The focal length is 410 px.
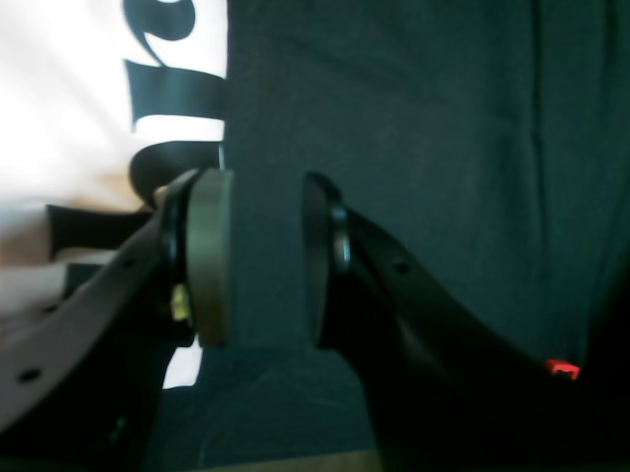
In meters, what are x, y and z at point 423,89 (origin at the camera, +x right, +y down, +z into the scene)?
(0.055, -0.076, 0.218)

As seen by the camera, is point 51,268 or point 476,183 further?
point 476,183

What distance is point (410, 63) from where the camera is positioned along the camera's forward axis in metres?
0.21

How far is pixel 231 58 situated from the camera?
169 mm

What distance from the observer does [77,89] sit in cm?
14.5

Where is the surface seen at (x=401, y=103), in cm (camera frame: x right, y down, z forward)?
(4.3, -6.7, 21.4)

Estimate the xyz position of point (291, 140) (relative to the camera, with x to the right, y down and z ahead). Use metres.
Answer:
(-0.012, -0.045, 0.191)

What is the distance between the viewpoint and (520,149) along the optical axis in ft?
0.86

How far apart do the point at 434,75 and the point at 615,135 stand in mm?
162

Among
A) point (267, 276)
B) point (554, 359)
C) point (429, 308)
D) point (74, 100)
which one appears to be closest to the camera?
point (429, 308)

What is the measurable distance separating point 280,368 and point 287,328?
0.02 meters

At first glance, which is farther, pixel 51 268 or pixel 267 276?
pixel 267 276

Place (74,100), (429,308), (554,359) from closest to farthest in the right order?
(429,308)
(74,100)
(554,359)

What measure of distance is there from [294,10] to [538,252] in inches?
8.83

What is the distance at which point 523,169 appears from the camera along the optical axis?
0.27 meters

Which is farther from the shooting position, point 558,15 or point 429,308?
point 558,15

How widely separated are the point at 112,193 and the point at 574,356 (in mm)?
355

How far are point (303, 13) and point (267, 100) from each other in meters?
0.04

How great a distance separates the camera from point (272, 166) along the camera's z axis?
7.47 inches

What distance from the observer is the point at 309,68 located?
187 millimetres

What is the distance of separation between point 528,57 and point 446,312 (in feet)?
0.75

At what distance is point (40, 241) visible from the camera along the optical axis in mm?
149

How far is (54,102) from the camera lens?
142mm
